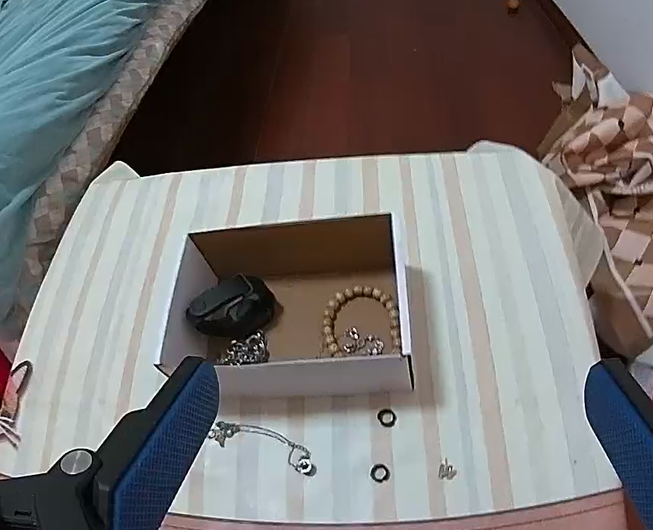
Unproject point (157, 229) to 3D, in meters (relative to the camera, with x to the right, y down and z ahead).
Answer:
(-0.190, -0.037, 0.504)

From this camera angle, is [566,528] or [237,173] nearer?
[566,528]

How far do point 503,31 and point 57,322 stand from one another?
158.7 cm

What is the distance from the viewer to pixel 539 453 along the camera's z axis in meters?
0.300

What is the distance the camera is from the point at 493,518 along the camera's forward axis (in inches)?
11.14

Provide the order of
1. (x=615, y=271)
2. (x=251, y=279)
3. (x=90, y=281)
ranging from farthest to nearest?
(x=615, y=271) > (x=90, y=281) > (x=251, y=279)

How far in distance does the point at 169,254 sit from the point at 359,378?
259mm

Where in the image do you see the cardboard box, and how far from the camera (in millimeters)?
(290,377), 327 millimeters

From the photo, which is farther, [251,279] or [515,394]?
[251,279]

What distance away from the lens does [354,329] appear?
1.276 ft

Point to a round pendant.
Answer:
[304, 466]

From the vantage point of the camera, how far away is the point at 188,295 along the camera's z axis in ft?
1.245

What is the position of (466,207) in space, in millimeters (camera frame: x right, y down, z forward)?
(134, -55, 440)

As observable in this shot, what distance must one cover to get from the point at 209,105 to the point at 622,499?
149.0 centimetres

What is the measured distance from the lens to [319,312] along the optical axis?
1.336 ft

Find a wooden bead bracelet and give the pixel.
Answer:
(364, 315)

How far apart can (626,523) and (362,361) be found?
9.05 inches

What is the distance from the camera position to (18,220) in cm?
51.8

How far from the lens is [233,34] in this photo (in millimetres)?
1718

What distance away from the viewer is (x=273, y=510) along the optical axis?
318mm
